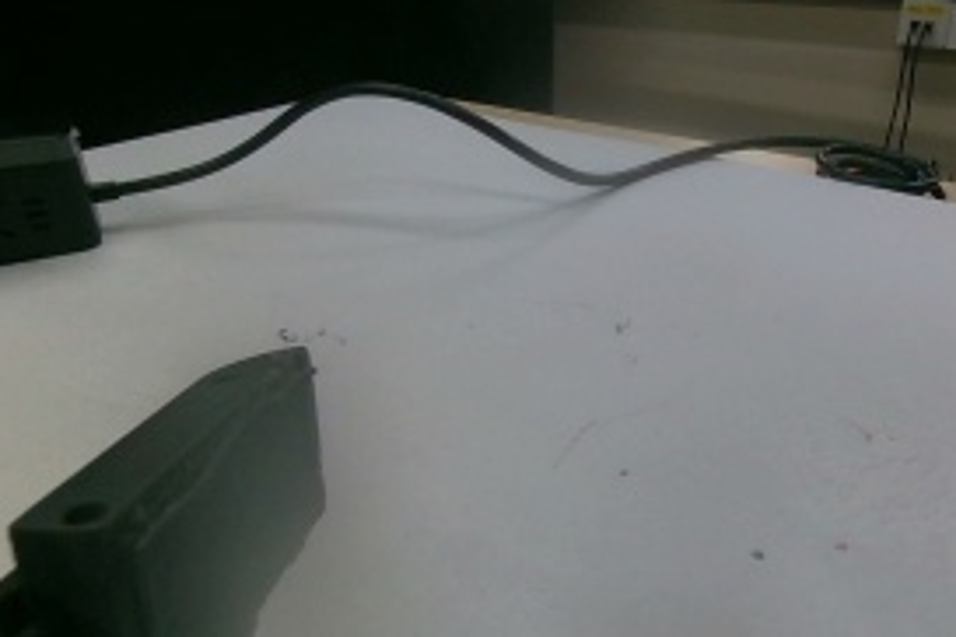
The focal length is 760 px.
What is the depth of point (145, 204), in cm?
43.4
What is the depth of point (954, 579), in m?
0.186
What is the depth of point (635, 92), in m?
1.744
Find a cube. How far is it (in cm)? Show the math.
Pixel: (12, 201)
Opposite edges: (0, 136), (23, 260)
Size in pixels = √((23 − 0)² + (260 − 136)²) = 126 px
Real size ≈ 5.7 cm
Depth = focal length × real size / size in pixels = 760 × 5.7 / 126 = 34.4 cm
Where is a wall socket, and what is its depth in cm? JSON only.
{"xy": [954, 26], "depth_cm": 132.7}
